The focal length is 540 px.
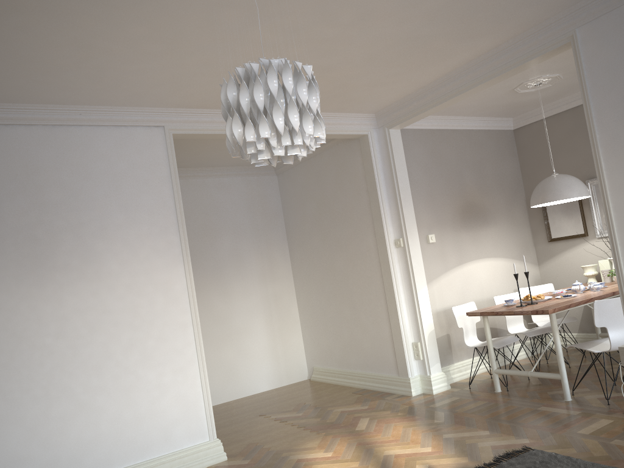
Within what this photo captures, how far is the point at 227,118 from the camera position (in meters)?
1.87

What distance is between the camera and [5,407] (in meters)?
3.52

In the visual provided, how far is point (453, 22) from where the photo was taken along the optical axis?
3517 mm

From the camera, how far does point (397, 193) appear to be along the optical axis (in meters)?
5.34

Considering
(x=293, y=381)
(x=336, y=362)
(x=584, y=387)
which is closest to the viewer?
(x=584, y=387)

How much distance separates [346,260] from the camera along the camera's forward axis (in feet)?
19.6

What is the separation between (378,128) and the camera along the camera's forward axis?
18.0 ft

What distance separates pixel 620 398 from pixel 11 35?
4.74 m

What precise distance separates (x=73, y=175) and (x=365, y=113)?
275cm

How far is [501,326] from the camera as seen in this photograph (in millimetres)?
6047

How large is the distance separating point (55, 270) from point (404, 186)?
3.23 metres

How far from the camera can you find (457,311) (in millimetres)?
5299

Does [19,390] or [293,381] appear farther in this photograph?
[293,381]

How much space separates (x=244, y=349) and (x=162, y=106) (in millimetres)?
3326

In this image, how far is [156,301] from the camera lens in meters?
4.12

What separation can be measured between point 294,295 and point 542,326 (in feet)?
9.72

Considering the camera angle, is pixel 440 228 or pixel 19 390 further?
pixel 440 228

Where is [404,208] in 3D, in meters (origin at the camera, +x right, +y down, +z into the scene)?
(0.91, -0.34, 5.32)

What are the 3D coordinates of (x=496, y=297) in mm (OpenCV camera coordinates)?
(1939, 572, 5666)

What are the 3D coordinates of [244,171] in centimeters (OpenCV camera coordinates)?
(-86, -90, 681)

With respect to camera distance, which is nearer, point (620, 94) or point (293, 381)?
point (620, 94)

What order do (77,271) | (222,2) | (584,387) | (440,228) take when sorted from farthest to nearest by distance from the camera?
(440,228) > (584,387) > (77,271) > (222,2)

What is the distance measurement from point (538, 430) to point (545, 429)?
5 cm
